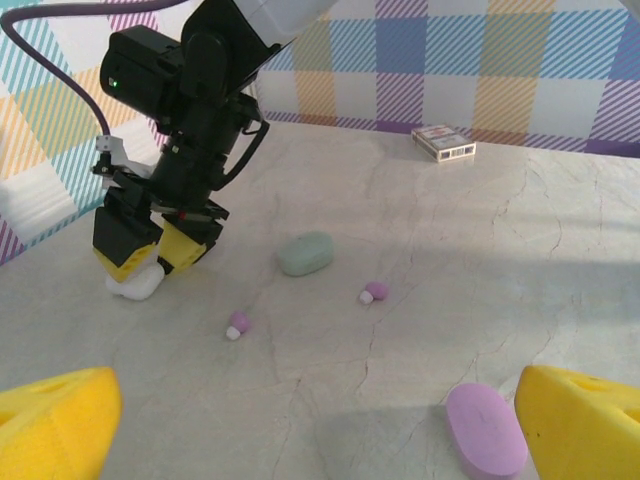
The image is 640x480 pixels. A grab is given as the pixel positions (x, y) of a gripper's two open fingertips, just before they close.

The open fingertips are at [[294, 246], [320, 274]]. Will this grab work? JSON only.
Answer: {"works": true}

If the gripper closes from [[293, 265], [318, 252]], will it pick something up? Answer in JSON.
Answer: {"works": false, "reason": "too_narrow"}

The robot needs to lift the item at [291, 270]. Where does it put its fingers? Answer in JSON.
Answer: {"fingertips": [[274, 273], [336, 245]]}

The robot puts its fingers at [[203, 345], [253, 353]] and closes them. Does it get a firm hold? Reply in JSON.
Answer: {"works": false, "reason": "misses"}

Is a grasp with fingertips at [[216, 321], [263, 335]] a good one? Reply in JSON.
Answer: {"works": true}

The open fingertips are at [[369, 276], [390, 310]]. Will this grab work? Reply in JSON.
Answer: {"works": true}

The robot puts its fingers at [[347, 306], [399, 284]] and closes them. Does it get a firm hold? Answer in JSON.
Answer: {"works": true}

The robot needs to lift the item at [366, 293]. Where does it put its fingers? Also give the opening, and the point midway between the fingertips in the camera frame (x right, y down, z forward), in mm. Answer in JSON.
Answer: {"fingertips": [[365, 282], [381, 307]], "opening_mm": 37, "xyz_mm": [56, 50, 372]}

